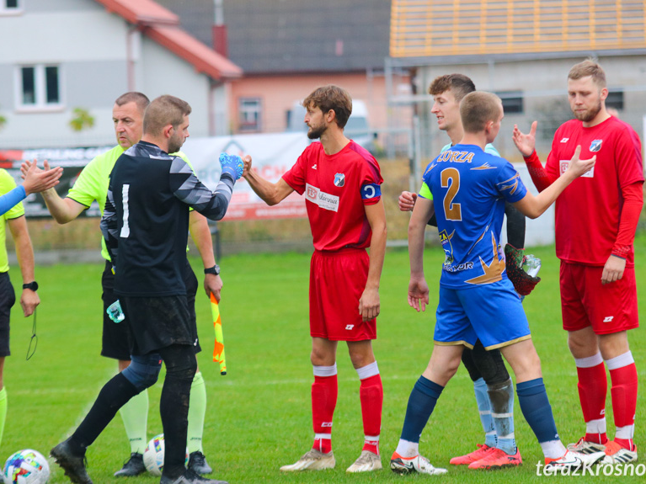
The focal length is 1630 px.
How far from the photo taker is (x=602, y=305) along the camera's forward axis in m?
10.1

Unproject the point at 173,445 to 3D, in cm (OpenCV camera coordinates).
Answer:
(-87, 119, 957)

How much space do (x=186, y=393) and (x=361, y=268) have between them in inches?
65.3

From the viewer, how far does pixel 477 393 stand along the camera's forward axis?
1086 centimetres

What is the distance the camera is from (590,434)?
418 inches

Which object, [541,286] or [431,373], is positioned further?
[541,286]

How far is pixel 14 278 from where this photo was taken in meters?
33.9

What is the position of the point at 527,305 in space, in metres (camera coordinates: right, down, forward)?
(2.84, 0.89, 22.69)

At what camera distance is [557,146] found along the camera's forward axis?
1078 cm

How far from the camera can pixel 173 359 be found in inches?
380

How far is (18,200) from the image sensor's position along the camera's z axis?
10.1 meters

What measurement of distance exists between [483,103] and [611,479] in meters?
2.29

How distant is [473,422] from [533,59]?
105ft

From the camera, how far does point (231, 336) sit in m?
21.1

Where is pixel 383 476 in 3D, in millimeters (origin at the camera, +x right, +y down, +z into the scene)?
(371, 1431, 9995)

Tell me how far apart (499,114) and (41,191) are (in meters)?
2.86

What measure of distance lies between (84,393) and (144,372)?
639cm

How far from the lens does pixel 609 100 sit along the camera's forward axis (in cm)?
4142

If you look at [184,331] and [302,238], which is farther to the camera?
[302,238]

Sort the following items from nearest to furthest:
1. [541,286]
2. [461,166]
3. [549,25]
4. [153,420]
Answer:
[461,166], [153,420], [541,286], [549,25]

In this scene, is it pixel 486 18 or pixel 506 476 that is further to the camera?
pixel 486 18

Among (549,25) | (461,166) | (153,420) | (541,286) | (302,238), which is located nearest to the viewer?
(461,166)

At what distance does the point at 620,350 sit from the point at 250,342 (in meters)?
10.4
